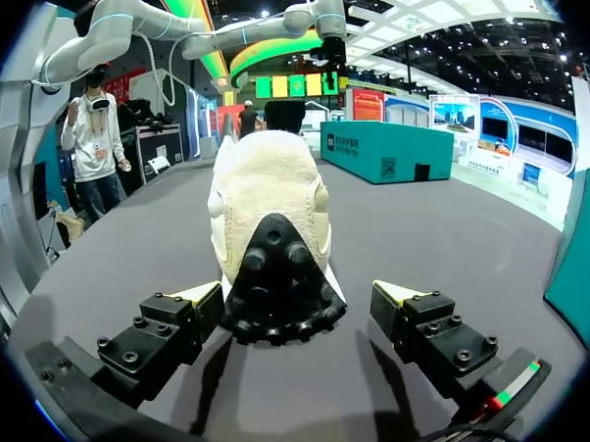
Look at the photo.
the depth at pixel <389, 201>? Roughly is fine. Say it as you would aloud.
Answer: Thirty-four centimetres
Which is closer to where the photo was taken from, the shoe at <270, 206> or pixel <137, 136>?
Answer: The shoe at <270, 206>
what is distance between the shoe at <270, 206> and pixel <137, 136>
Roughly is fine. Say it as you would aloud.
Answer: Two hundred twelve centimetres
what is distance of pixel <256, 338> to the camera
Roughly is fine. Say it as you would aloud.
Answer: Twelve centimetres
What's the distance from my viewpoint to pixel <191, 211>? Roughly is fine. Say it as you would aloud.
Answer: Thirty-three centimetres
